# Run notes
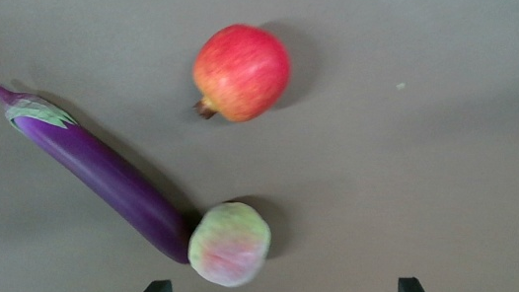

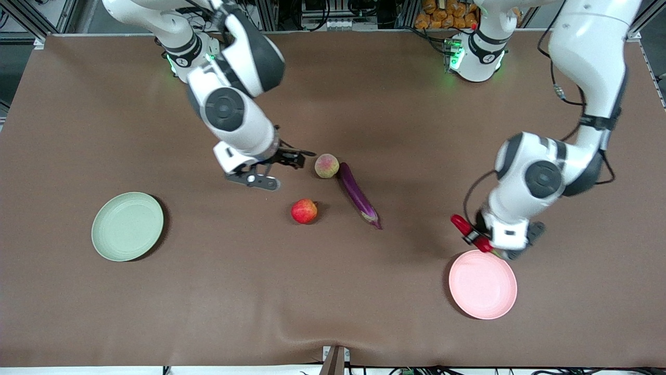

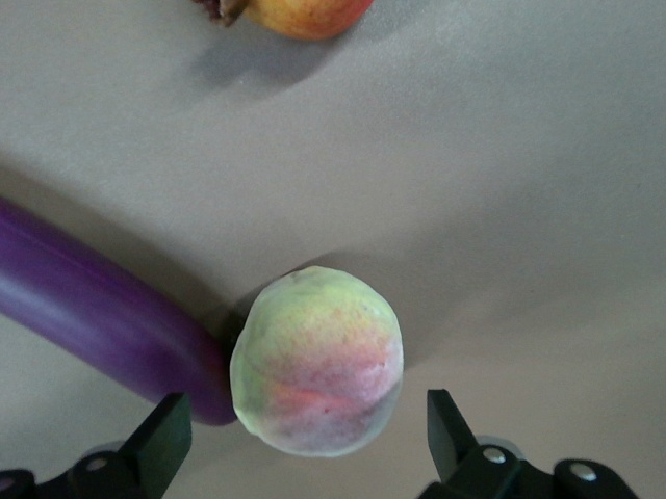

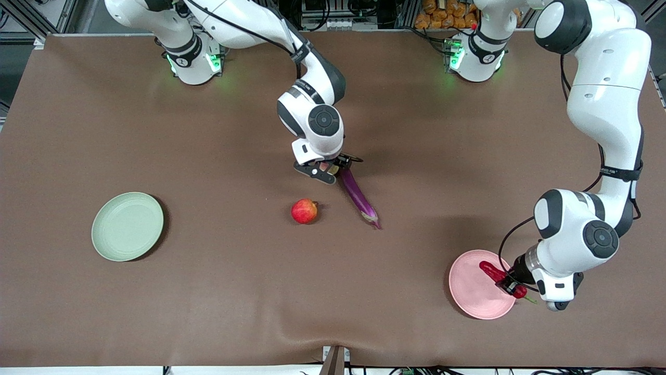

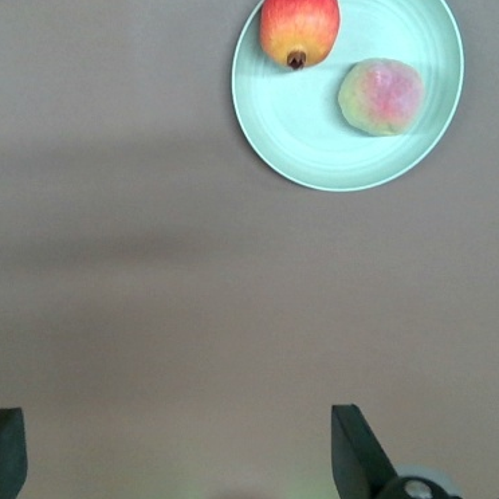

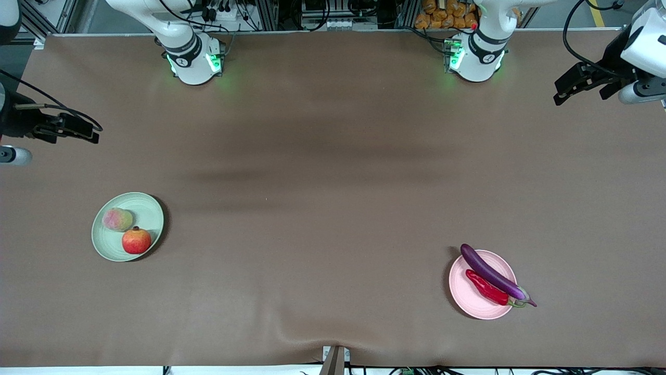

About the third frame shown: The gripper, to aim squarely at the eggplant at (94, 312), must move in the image up.
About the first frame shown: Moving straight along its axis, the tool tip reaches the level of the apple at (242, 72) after 13.0 cm.
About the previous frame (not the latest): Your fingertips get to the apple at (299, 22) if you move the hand 9.0 cm right, 20.2 cm up and 31.3 cm forward.
